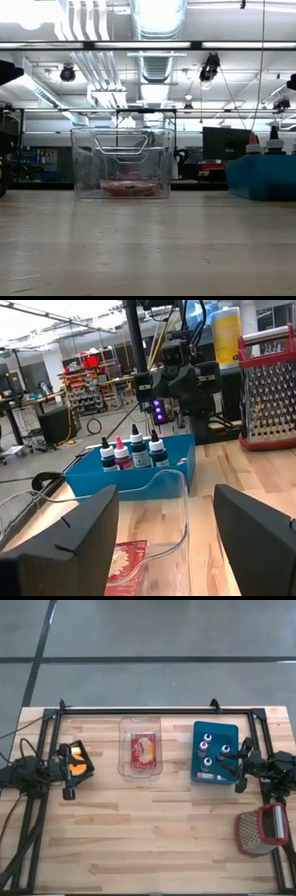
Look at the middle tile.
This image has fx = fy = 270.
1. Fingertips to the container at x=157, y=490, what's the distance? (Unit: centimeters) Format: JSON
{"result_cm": 40.0}
